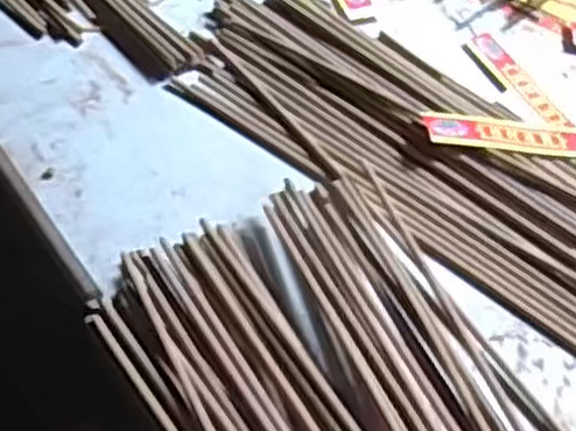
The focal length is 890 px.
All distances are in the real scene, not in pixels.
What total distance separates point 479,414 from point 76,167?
9.64 inches

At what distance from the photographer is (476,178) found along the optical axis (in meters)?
0.49

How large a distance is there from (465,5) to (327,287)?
250 millimetres

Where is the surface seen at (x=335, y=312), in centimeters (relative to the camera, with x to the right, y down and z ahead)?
(2.2, 4.4, 41.9)

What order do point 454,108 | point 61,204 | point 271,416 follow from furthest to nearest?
point 454,108
point 61,204
point 271,416

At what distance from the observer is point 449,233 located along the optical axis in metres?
0.47

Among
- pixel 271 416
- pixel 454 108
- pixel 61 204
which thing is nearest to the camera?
pixel 271 416

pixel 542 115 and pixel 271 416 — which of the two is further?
pixel 542 115

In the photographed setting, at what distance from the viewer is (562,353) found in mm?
441

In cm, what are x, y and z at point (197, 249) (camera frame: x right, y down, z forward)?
(-4.6, 1.7, 45.2)

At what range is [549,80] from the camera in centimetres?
55.0

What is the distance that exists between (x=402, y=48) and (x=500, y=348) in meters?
0.20

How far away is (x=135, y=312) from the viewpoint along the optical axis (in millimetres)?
420

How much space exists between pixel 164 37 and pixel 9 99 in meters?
0.10

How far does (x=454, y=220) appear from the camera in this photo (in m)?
0.47

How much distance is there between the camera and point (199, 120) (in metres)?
0.51

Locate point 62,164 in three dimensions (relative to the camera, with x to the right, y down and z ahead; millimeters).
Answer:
(-124, -28, 484)

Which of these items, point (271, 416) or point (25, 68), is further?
point (25, 68)

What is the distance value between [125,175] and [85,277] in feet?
0.22

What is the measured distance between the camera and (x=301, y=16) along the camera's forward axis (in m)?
0.56

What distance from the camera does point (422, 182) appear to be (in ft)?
1.59

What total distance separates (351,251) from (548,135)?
5.73 inches
